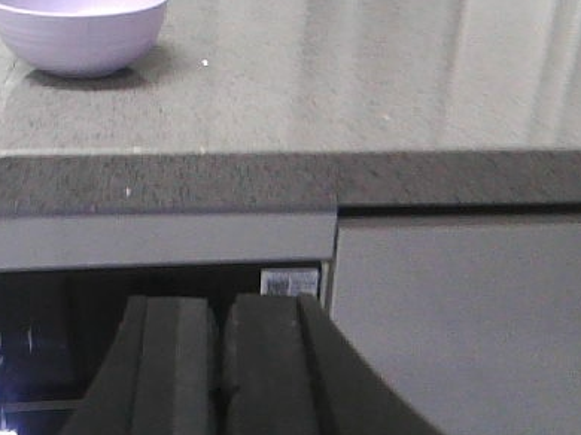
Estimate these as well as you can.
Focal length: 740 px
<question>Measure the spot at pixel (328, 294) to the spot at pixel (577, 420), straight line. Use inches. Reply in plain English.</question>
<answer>The segment joining the spot at pixel (328, 294) and the spot at pixel (577, 420) has a length of 10in.</answer>
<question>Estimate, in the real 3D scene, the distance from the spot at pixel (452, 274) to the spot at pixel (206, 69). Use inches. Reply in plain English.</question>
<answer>The direct distance between the spot at pixel (452, 274) and the spot at pixel (206, 69) works out to 9in.</answer>
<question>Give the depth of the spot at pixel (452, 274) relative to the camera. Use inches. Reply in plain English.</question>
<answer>The depth of the spot at pixel (452, 274) is 21in.</answer>
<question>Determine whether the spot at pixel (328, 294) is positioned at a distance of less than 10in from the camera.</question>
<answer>No.</answer>
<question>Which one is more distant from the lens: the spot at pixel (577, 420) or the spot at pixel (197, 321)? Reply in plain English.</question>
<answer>Of the two, the spot at pixel (577, 420) and the spot at pixel (197, 321), the farther is the spot at pixel (577, 420).</answer>
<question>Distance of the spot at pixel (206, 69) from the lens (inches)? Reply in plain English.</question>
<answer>From the lens, the spot at pixel (206, 69) is about 22in away.</answer>
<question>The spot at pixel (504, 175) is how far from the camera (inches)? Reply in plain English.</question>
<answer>The camera sees the spot at pixel (504, 175) at a depth of 19in.</answer>
